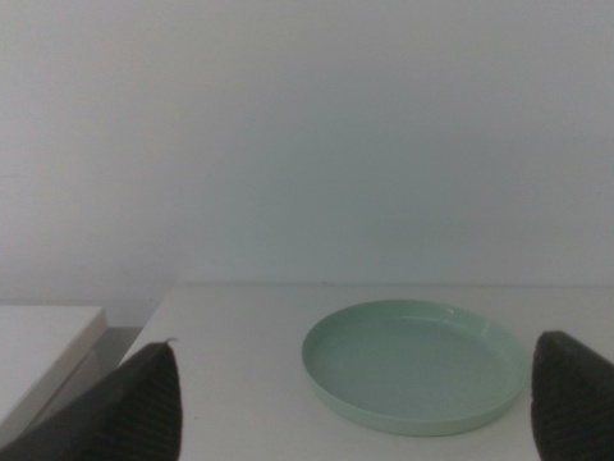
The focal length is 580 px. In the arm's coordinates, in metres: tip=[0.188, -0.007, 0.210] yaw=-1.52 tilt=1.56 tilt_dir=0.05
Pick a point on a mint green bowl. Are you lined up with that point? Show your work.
Mint green bowl: at (418, 369)
Going straight down, the gripper lands: below the picture
Gap right in the picture ≈ 0.071 m
Gap up in the picture ≈ 0.318 m
Picture right, in the arm's axes = (cos(yaw), sin(yaw)) = (cos(-1.52), sin(-1.52)) = (0.051, -0.999)
Picture up, in the arm's axes = (-sin(yaw), cos(yaw)) = (0.999, 0.051)
Move = gap right × picture right + gap up × picture up = 0.071 × (0.051, -0.999) + 0.318 × (0.999, 0.051) = (0.321, -0.055) m
Goal = tip + move = (0.188, -0.007) + (0.321, -0.055) = (0.509, -0.062) m
Length of the move = √(0.321² + (-0.055)²) = 0.326 m
Lined up (within 0.02 m)? 0.326 ≥ 0.02, so no
